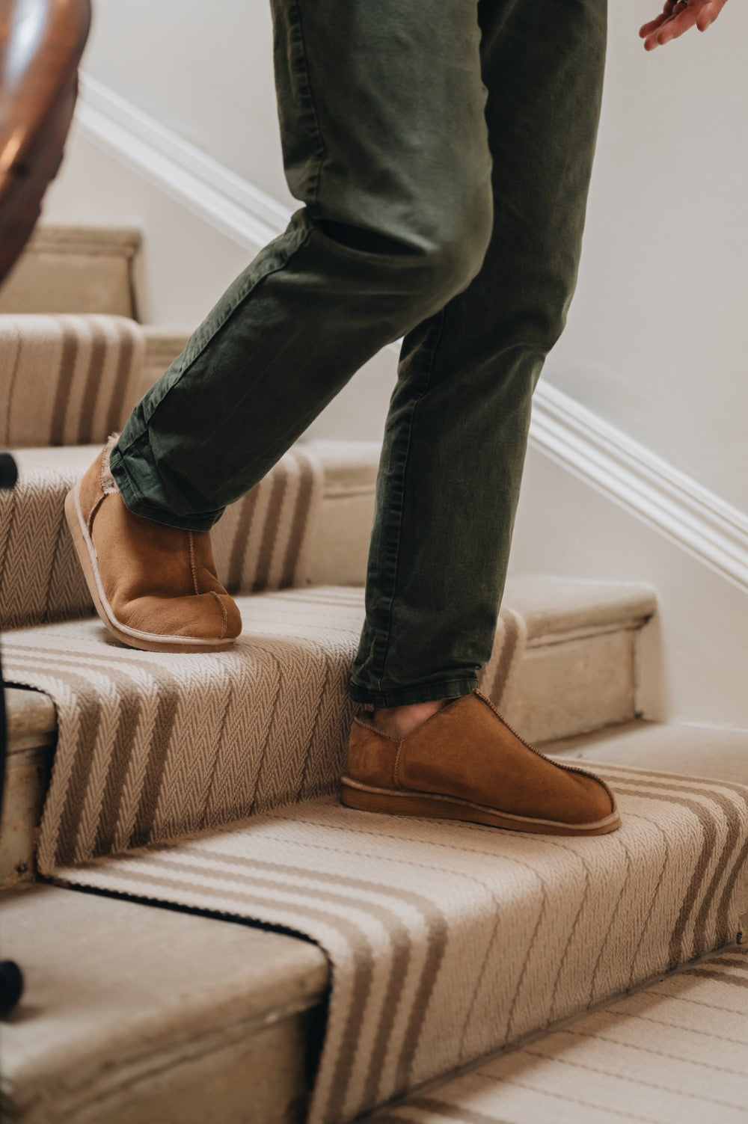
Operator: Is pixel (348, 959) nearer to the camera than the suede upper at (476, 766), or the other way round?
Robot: pixel (348, 959)
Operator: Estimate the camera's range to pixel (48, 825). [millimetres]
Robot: 1723 millimetres
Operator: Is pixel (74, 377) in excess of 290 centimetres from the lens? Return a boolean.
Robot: false
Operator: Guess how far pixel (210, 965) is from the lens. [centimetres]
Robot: 155.7 centimetres
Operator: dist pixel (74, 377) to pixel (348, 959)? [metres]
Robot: 0.980 metres
